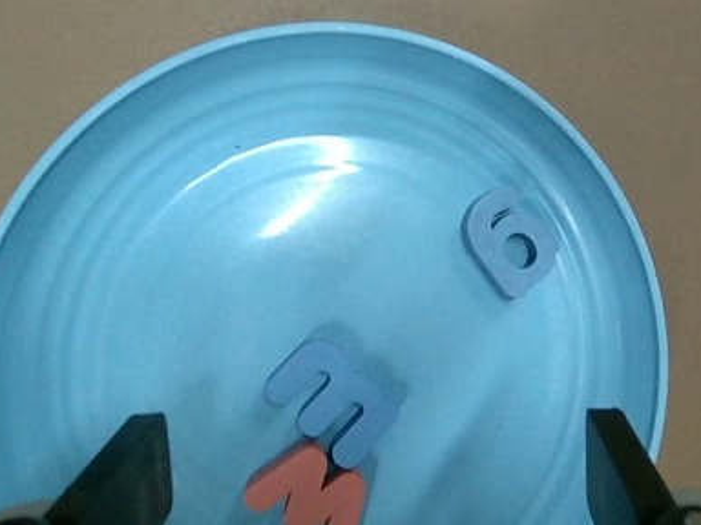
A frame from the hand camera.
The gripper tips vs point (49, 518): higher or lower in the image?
The gripper tips are higher in the image.
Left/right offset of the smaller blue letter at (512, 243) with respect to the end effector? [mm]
Just about 40 millimeters right.
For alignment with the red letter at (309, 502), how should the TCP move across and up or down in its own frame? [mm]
Move the gripper 23 millimeters left and 44 millimeters down.
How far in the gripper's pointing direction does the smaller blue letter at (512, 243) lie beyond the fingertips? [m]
About 0.071 meters, forward only.
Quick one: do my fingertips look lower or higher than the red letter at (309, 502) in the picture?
In the picture, the fingertips appear higher than the red letter at (309, 502).
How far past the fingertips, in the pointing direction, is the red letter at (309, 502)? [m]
Still 0.037 meters.
